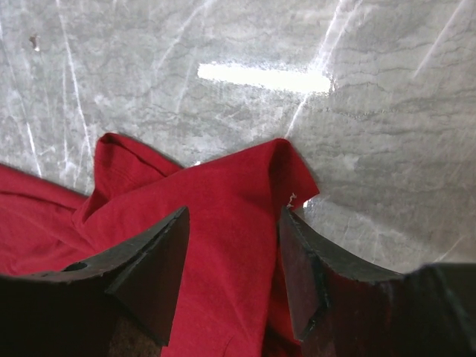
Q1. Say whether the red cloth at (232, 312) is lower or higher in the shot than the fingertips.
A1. lower

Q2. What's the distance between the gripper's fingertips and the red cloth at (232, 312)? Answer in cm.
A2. approximately 7.2 cm

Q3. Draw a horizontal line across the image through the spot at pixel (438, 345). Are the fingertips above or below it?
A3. above

